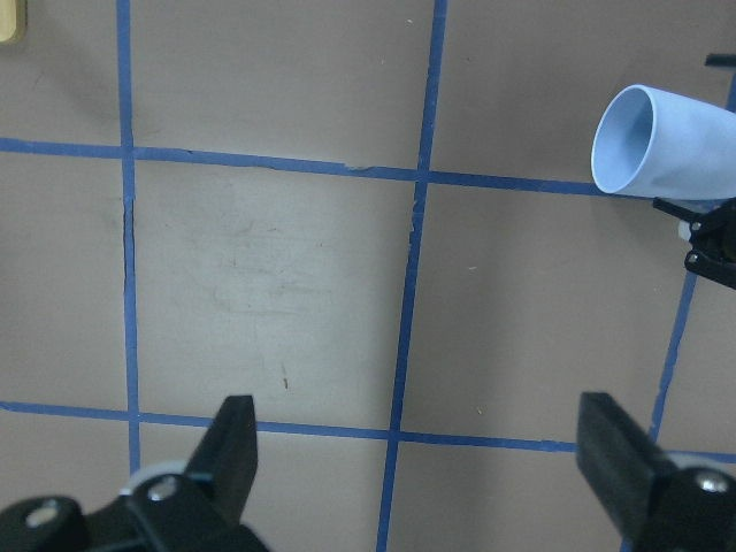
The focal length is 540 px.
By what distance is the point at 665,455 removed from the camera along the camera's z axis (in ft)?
0.36

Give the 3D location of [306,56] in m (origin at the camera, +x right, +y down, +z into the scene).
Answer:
(-0.055, -0.169, 0.419)

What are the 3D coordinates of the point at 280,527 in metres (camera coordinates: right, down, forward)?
(-0.095, 0.247, 0.524)

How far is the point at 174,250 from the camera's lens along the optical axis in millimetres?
456

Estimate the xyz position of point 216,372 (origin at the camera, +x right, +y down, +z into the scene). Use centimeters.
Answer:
(-14.4, 8.8, 48.3)

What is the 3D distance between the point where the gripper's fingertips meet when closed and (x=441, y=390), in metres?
0.34

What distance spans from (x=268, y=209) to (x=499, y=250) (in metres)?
0.20

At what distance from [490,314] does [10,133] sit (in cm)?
42.3

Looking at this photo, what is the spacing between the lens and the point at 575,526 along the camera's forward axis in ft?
1.72

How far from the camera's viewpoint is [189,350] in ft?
1.57

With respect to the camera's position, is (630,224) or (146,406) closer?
(630,224)

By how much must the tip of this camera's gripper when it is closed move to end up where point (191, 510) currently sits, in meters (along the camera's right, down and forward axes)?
(-0.044, 0.002, -0.066)

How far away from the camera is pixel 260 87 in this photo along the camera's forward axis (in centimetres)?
42.5

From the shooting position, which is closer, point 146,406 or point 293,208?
point 293,208

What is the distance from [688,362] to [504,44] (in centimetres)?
32.2

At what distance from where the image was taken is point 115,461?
50.5cm

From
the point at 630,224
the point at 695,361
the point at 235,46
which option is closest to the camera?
the point at 235,46

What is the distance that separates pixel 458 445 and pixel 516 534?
0.12 m

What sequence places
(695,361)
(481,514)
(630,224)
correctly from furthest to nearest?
(481,514)
(695,361)
(630,224)

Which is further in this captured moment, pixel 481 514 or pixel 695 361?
pixel 481 514

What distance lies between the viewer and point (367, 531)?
20.67 inches

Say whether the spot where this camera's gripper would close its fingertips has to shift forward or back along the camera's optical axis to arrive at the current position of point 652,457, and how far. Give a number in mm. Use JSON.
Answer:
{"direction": "back", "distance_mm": 50}

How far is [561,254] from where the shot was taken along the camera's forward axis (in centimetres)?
45.8

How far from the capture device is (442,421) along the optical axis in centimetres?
49.6

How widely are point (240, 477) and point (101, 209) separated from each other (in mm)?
388

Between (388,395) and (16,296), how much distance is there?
1.102 feet

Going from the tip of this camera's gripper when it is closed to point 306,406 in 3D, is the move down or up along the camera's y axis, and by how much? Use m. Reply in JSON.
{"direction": "down", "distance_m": 0.082}
